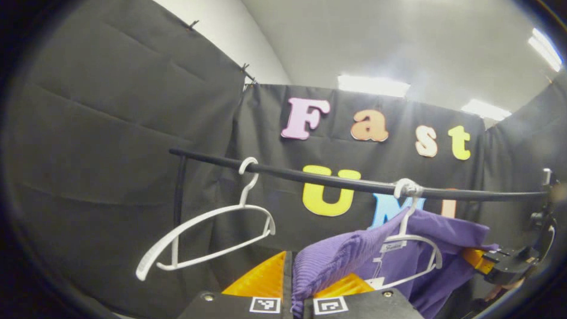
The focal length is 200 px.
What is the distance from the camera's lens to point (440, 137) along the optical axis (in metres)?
1.034

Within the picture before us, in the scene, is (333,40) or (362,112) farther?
(333,40)

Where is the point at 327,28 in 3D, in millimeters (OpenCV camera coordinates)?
(501, -1751, 1716)

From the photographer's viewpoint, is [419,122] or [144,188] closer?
[144,188]

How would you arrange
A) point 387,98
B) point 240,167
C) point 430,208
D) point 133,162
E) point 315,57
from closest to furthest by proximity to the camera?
point 240,167 < point 133,162 < point 430,208 < point 387,98 < point 315,57

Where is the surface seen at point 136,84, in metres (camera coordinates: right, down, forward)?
(-0.714, -0.393, 0.646)

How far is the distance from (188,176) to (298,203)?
0.640 meters

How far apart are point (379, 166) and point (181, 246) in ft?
4.161

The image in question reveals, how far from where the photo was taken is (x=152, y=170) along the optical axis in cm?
74.3

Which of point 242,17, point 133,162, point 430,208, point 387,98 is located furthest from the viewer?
point 242,17

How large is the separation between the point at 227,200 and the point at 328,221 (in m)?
0.603

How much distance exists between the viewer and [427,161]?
1027mm

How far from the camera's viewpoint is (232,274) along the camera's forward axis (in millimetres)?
934

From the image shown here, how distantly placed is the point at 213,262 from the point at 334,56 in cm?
292.2

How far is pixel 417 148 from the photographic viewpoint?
1.064 m

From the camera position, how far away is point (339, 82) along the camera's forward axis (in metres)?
2.870

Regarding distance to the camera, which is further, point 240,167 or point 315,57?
point 315,57

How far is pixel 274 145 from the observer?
1.243m

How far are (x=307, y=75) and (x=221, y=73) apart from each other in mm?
2100

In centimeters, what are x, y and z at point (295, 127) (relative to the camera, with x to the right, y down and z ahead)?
(7.7, -24.5, 125.9)

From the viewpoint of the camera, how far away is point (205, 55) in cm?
104.3

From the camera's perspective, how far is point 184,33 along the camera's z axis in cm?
84.1

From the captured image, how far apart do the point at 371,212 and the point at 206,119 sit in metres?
1.174
